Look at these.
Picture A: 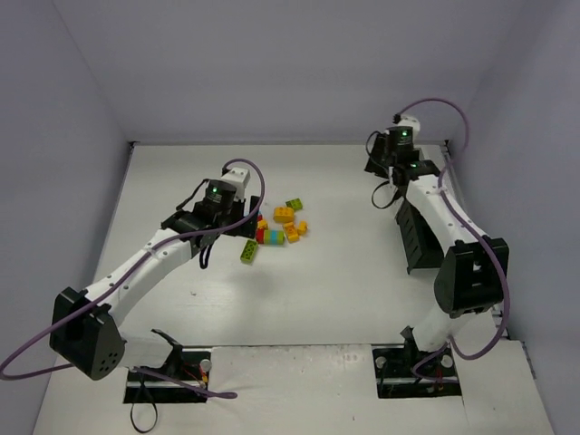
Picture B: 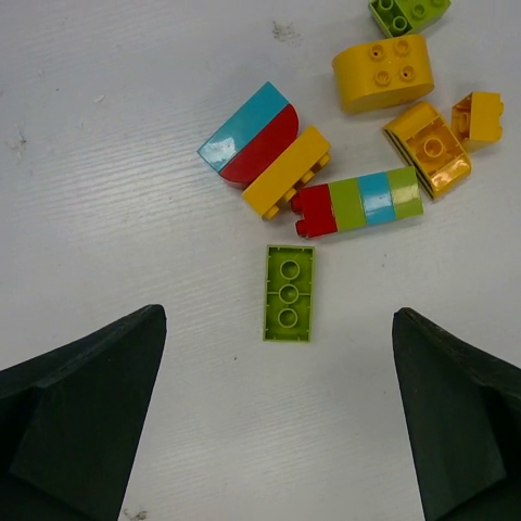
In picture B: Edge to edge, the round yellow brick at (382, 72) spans 5.9 centimetres.
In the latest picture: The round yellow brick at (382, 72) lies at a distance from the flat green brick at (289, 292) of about 14.9 centimetres.
